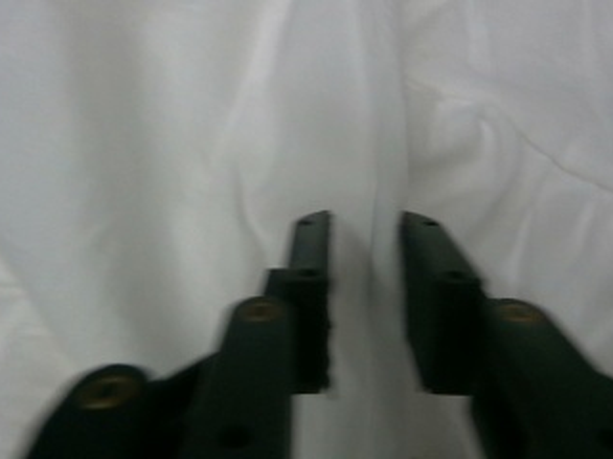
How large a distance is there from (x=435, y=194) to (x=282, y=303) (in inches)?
2.74

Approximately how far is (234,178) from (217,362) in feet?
0.282

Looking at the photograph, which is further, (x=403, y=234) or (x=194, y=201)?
(x=194, y=201)

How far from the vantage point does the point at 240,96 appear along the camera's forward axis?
0.158 meters

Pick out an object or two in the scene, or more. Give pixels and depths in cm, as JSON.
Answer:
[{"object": "white cloth", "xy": [156, 144], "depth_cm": 15.6}]

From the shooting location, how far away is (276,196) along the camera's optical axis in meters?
0.127

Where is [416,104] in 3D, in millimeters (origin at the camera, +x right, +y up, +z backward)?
(40, 45, -147)

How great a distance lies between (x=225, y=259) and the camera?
12.0cm

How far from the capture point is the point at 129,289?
5.09 inches

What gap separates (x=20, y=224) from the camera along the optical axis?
0.475 ft

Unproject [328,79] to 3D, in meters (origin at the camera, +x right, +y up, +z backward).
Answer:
(0.009, 0.057, -0.158)

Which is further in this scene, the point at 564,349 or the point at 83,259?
the point at 83,259

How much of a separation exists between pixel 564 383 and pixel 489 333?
14 mm

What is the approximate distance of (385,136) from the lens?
0.459ft

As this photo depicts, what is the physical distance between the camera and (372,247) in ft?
0.359

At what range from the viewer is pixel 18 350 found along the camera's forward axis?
0.125m

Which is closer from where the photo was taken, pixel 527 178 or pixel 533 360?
pixel 533 360

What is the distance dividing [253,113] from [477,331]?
0.112 meters
